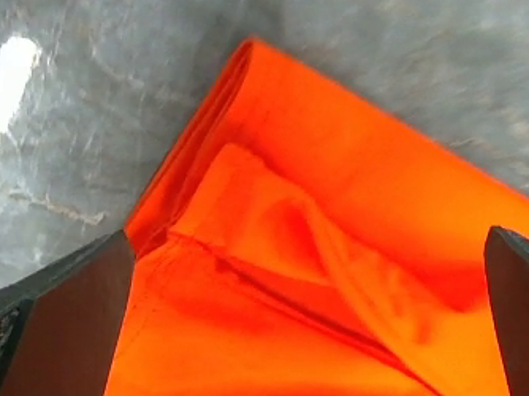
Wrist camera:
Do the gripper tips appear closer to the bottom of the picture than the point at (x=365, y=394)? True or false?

false

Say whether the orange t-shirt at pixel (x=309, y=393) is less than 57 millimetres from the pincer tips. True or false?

false

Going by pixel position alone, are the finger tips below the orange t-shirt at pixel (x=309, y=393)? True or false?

false

